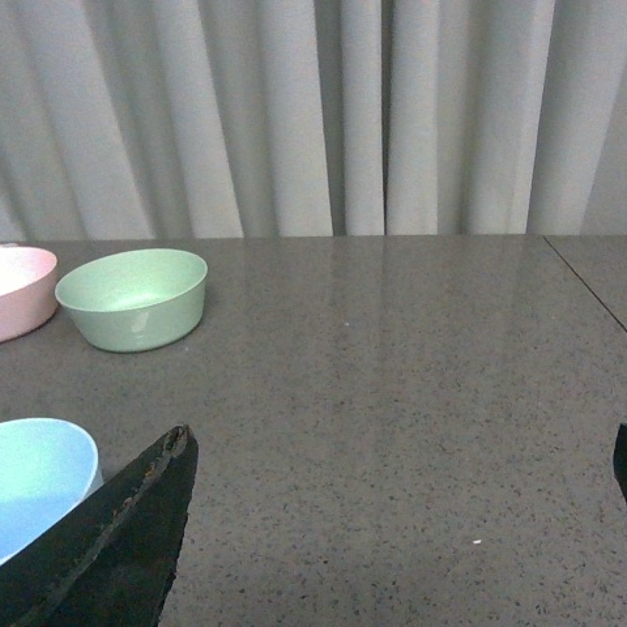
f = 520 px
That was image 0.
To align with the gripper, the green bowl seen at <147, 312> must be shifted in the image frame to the right.
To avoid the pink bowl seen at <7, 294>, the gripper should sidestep right.
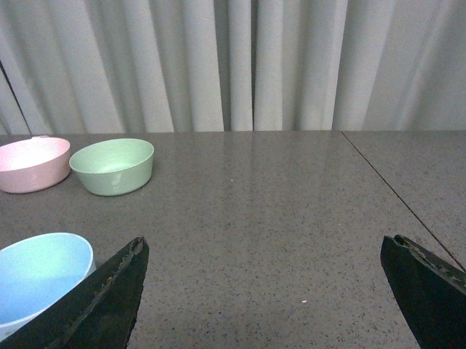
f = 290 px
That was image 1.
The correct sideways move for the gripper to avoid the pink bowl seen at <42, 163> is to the right.
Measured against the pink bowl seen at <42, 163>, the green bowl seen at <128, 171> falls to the right in the image.
